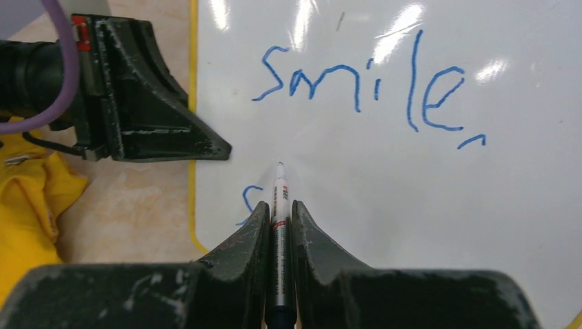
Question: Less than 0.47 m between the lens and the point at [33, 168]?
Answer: Yes.

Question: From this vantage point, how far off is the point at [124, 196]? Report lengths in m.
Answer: Around 0.34 m.

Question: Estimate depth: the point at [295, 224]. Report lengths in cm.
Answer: Around 12 cm.

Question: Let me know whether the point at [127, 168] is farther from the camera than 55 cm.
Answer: No.

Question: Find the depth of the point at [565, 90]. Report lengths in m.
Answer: Around 0.18 m.

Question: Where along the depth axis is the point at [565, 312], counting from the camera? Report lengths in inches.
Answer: Around 10 in.

